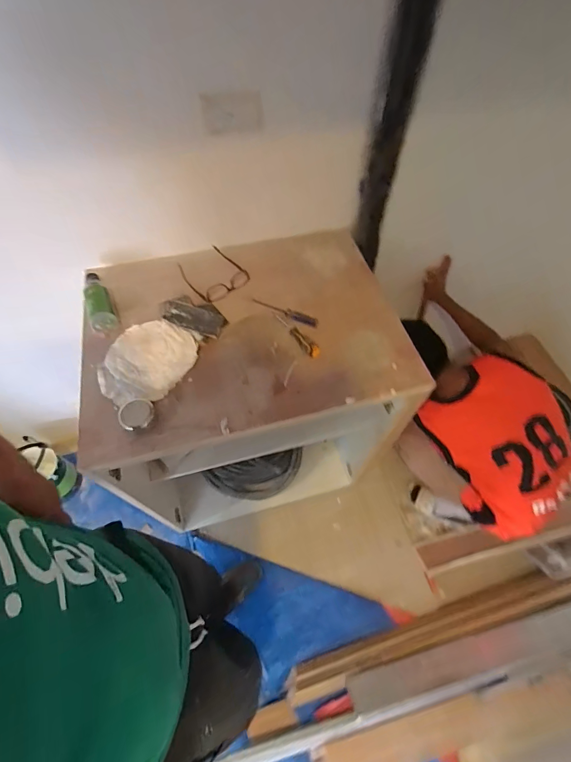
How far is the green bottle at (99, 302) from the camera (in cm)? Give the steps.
Edge pixels: (87, 273), (107, 331)
True span ≈ 14.5 cm
Span in the image = √((107 − 87)² + (331 − 273)²) = 61 px
Focal length ≈ 350 px
Distance = focal length × true span ÷ span in the image = 350 × 14.5 ÷ 61 = 83.2 cm
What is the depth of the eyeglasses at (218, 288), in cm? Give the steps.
Edge pixels: (191, 290), (237, 262)
True span ≈ 14.1 cm
Span in the image = √((237 − 191)² + (290 − 262)²) = 54 px
Distance = focal length × true span ÷ span in the image = 350 × 14.1 ÷ 54 = 91.4 cm
